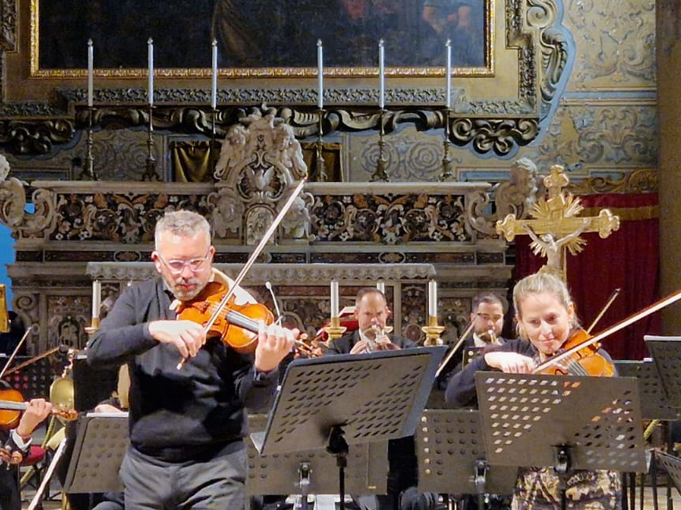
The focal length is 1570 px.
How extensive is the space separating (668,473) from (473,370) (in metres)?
0.83

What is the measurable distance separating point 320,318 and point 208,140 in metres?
2.95

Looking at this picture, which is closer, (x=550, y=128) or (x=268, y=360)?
(x=268, y=360)

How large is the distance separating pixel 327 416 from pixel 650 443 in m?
7.12

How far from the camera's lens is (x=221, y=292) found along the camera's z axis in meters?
5.25

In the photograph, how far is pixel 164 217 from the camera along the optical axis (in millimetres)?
5164

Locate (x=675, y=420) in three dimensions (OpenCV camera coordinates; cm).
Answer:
(193, 95, 922)

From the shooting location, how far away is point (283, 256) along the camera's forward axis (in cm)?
1191

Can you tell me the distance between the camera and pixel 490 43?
47.3ft

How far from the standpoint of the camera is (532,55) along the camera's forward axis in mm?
14376

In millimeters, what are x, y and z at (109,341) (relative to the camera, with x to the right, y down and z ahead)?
(-748, 281, 5090)

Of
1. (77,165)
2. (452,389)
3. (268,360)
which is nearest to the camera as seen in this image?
(268,360)

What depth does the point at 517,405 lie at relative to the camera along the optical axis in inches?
211

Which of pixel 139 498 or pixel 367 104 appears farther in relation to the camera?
pixel 367 104

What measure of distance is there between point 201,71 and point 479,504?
8.85 m

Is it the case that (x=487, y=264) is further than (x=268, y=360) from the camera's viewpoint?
Yes

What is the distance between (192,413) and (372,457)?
154 cm

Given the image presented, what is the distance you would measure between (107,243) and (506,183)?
10.4 feet

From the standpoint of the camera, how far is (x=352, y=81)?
14.3 meters

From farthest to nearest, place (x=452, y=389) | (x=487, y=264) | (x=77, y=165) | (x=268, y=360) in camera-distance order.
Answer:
(x=77, y=165), (x=487, y=264), (x=452, y=389), (x=268, y=360)

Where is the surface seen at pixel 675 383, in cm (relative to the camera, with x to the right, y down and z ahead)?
(159, 61, 759)

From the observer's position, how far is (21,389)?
764 cm

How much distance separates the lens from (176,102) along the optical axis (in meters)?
14.2
